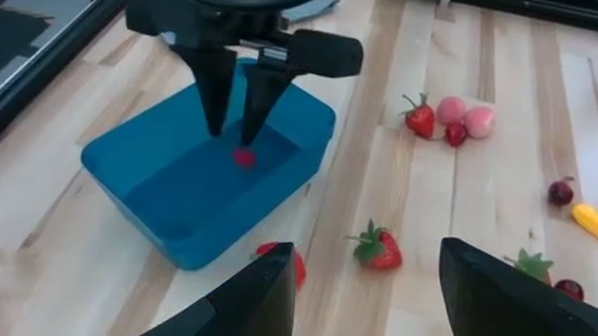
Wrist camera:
Tell me how far into the scene pixel <577, 94> sits, measured from the camera. Give it in millimetres. Return JSON. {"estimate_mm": 524}
What's the depth of pixel <94, 94> in this frame (millimetres)? Return JSON. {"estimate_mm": 487}
Who is nearer to the camera, pixel <365, 150> or pixel <441, 11>? Return JSON. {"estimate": "pixel <365, 150>"}
Is pixel <38, 4> more distant from the camera than 1000 mm? Return JSON. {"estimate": true}
